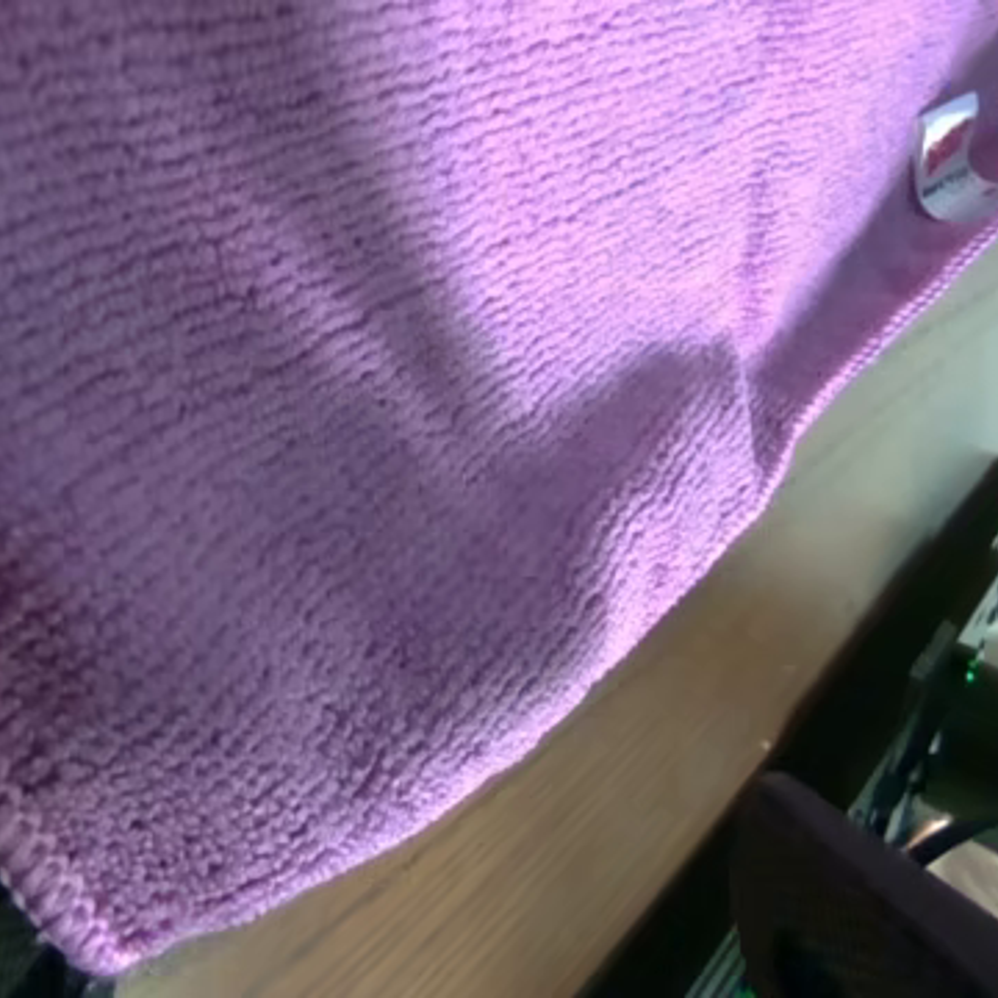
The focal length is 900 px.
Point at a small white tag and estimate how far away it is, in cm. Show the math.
Pixel: (957, 195)
Edge pixels: (936, 110), (967, 219)
Apparent size = √((967 - 936)² + (219 - 110)²) = 113 px
Physical size ≈ 2.5 cm
Distance from the camera = focal length · physical size / apparent size = 900 · 2.5 / 113 = 19.9 cm
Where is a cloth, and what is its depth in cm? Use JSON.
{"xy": [256, 347], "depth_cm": 8.5}
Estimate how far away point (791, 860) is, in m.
0.082
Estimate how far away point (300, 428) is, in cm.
9.0
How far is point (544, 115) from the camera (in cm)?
10.6
